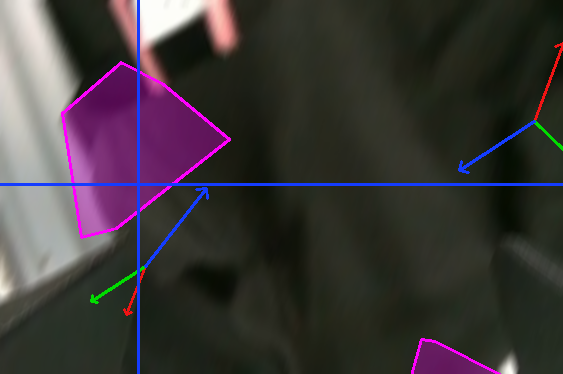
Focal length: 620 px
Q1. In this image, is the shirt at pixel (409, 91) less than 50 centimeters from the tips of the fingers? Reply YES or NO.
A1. YES

